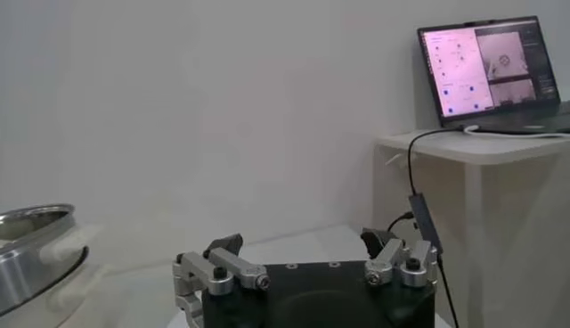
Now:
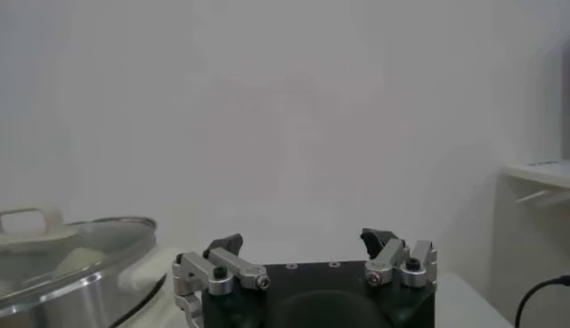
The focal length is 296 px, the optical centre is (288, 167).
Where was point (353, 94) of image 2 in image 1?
[252, 81]
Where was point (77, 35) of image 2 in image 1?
out of view
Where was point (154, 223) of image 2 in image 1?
[71, 207]
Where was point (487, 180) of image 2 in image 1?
[365, 149]
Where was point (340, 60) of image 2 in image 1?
[239, 51]
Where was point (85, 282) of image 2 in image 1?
[2, 259]
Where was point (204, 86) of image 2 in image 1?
[110, 76]
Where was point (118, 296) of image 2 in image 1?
[40, 267]
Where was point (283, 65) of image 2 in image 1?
[187, 56]
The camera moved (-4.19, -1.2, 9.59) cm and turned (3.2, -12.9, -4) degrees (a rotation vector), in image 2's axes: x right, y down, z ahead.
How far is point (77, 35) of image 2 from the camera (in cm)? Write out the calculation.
In image 1: out of view, so can't triangulate
Depth ≈ 55.9 cm
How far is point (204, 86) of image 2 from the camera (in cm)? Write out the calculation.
In image 1: (110, 76)
Lens distortion: small
With the camera's turn undone = (110, 76) rotated by (-3.2, 12.9, 4) degrees = (198, 93)
Shift in y = 93 − 86 = 7 px, too small to triangulate
Depth ≈ 56.0 cm
